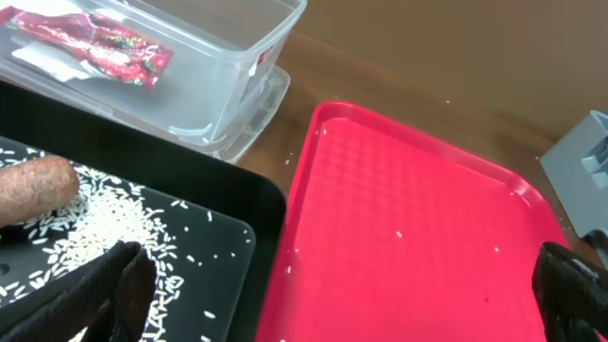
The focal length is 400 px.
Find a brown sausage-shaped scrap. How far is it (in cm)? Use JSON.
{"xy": [22, 190], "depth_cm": 21.0}
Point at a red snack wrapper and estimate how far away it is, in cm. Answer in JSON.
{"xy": [124, 54], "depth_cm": 29.3}
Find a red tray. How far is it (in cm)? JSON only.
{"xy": [418, 229], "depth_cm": 36.2}
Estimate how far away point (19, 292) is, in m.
0.20
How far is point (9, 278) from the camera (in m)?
0.20
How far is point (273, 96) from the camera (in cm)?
43.4
